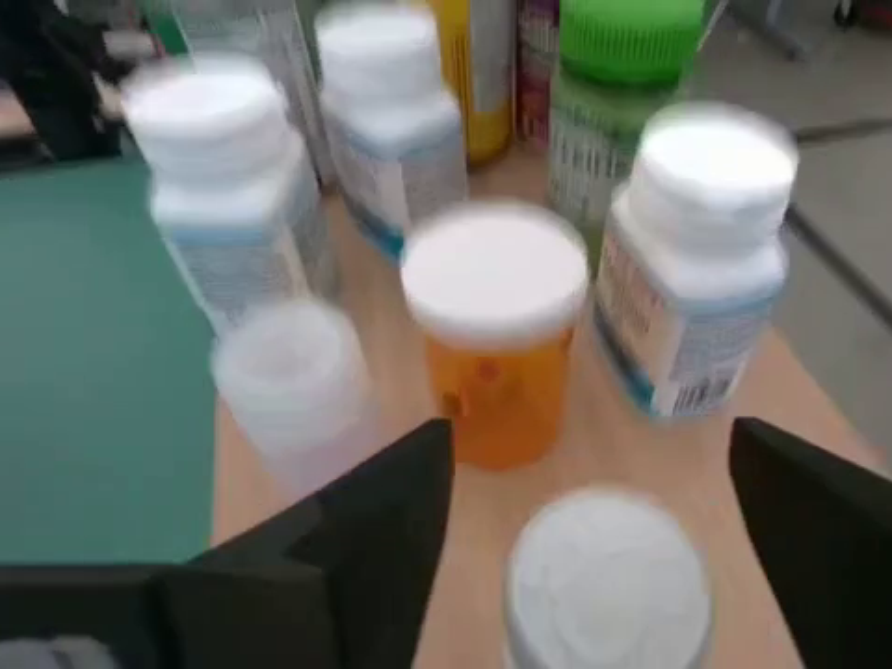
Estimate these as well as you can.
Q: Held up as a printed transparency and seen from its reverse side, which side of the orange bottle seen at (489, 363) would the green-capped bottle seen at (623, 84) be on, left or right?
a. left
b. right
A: a. left
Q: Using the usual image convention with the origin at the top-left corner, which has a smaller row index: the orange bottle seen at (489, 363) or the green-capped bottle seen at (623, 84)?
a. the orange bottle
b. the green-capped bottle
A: b. the green-capped bottle
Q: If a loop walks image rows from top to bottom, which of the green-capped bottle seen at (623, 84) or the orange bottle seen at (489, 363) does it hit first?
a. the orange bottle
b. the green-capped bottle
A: b. the green-capped bottle
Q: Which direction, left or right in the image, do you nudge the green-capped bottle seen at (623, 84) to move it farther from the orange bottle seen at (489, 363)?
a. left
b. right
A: b. right
